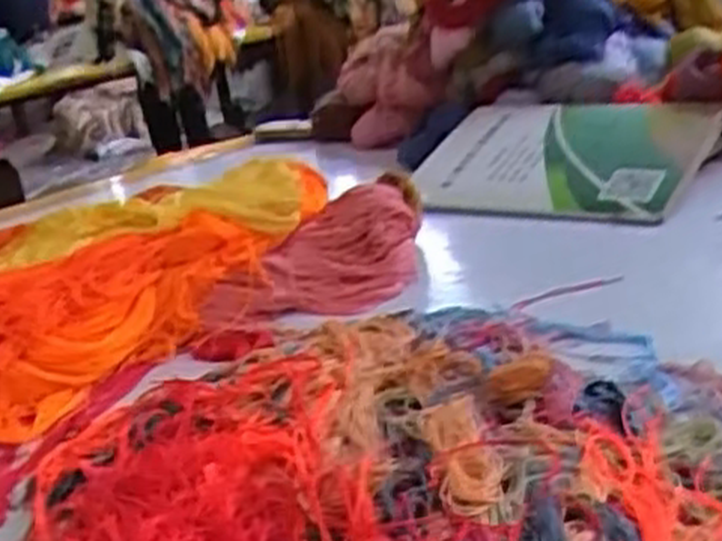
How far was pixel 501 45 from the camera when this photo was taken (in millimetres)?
1312

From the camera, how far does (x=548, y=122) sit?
1150 millimetres

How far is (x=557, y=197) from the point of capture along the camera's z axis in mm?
1015

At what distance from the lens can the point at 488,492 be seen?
51.4 cm

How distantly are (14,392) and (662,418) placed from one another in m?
0.492

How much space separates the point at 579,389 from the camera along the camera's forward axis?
0.632 meters

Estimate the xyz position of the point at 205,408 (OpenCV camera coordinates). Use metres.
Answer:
(-0.103, 0.091, 0.650)

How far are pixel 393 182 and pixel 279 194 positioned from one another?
11.6cm

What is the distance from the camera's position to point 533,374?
0.622 m

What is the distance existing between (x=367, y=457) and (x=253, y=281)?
35.8 centimetres

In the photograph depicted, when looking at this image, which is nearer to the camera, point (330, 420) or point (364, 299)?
point (330, 420)

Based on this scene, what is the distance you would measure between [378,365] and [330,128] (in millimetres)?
940

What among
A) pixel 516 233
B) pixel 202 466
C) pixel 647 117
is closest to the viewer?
pixel 202 466

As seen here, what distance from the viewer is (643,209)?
0.981 metres

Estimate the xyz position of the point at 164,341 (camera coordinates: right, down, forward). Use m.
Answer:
(-0.167, 0.061, 0.832)

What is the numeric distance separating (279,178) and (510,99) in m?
0.493

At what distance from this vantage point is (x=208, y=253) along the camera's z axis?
2.870 feet

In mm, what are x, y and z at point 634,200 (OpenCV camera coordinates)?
(279, -72, 1024)

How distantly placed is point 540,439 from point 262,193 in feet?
1.476

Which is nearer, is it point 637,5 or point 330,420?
point 330,420

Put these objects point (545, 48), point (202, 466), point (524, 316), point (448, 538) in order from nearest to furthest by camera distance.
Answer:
point (448, 538)
point (202, 466)
point (524, 316)
point (545, 48)

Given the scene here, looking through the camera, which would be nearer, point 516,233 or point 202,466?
point 202,466

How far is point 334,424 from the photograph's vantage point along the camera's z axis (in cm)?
58.2
